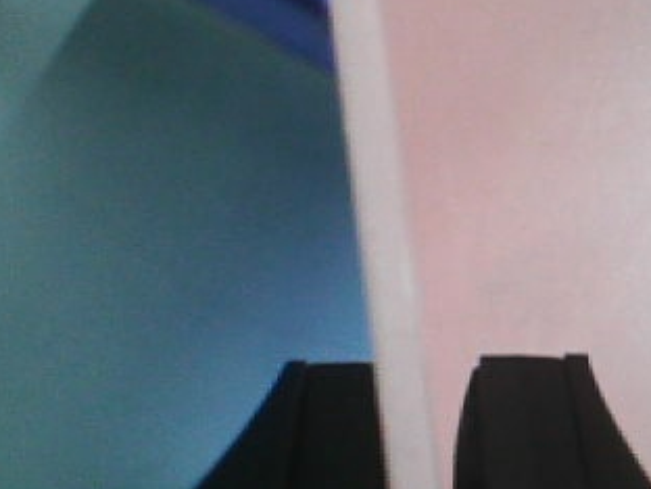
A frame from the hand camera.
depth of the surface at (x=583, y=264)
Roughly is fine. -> 18 cm
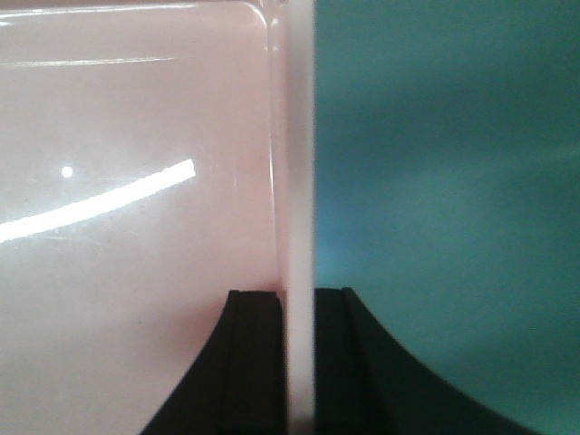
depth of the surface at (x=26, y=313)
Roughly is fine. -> 17 cm
